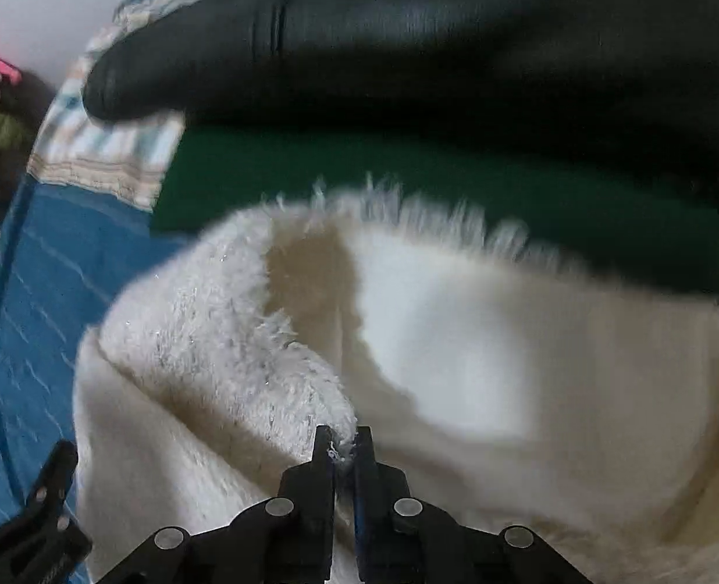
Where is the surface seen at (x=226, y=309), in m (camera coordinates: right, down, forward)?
(-0.047, 0.005, 0.122)

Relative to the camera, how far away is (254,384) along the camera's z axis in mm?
115

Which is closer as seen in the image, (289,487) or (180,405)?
(289,487)

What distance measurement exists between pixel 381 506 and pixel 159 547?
4.9 cm

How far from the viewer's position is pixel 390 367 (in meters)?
0.12

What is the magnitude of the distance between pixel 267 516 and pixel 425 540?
0.03 meters

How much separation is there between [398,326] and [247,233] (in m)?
0.07

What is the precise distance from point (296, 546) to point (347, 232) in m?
0.11

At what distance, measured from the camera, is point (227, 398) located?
0.381 feet

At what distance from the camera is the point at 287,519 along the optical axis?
0.201 ft

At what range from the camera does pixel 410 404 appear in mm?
119

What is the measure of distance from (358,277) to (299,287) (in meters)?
0.02

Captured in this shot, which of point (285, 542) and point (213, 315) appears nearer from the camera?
point (285, 542)

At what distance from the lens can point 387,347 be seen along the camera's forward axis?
0.13 m

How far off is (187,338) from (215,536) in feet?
0.28

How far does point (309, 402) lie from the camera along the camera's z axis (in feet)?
0.35

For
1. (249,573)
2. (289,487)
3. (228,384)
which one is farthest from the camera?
(228,384)

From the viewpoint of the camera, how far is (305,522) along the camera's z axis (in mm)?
63

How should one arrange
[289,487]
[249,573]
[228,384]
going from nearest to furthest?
[249,573] → [289,487] → [228,384]

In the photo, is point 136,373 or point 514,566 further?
point 136,373

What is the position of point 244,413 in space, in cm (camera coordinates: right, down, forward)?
(-4.0, 4.1, 11.3)

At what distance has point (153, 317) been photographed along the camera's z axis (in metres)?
0.13

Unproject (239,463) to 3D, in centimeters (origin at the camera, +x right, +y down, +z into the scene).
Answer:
(-4.1, 5.8, 10.8)
